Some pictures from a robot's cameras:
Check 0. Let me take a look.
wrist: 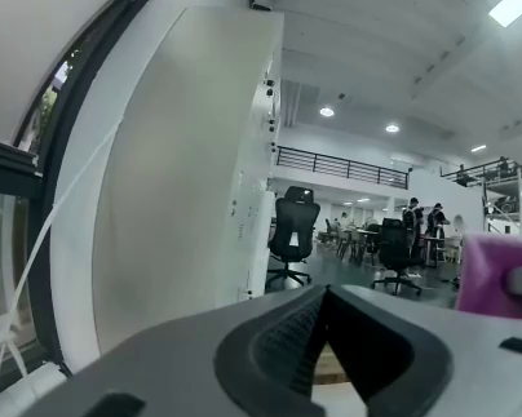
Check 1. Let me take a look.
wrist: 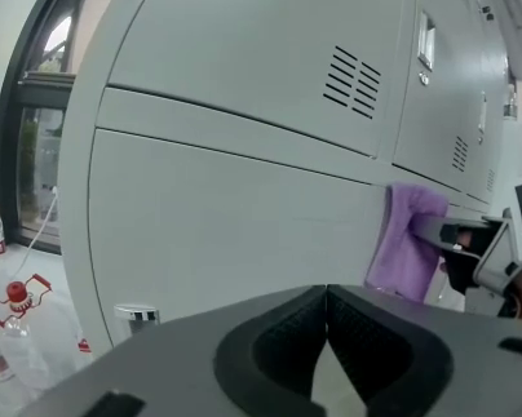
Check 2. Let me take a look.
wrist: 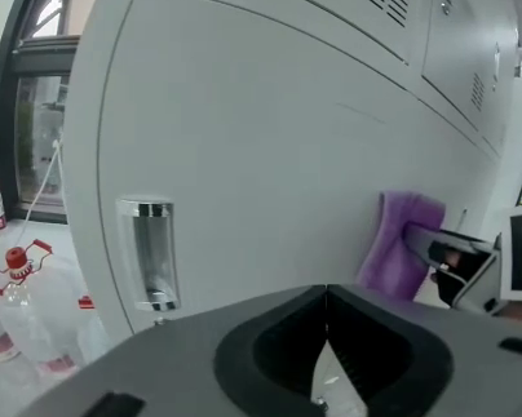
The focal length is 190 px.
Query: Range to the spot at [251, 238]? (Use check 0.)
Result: about 112.3 cm
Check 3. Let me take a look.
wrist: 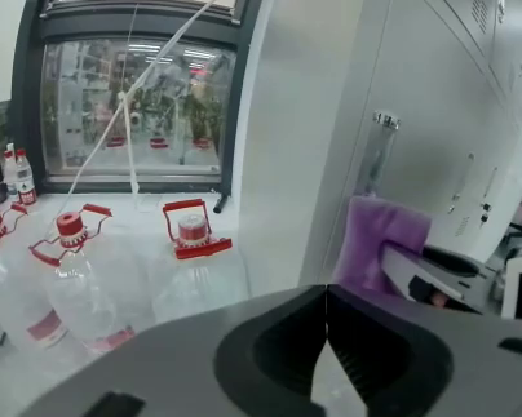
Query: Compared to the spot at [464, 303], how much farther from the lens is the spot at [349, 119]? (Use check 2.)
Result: about 6.9 cm
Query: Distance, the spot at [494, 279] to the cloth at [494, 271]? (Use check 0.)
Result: about 0.7 cm
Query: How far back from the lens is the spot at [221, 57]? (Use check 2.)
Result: about 11.7 cm
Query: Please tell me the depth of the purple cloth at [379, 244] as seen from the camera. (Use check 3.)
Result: about 16.6 cm
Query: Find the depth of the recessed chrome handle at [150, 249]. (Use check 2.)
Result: about 15.7 cm
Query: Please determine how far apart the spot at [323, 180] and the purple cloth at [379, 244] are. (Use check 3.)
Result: about 8.6 cm
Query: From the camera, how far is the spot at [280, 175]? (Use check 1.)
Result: about 16.9 cm
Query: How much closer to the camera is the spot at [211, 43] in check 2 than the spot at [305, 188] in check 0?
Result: 209.3 cm
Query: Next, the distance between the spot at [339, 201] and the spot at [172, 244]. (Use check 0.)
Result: about 515.8 cm
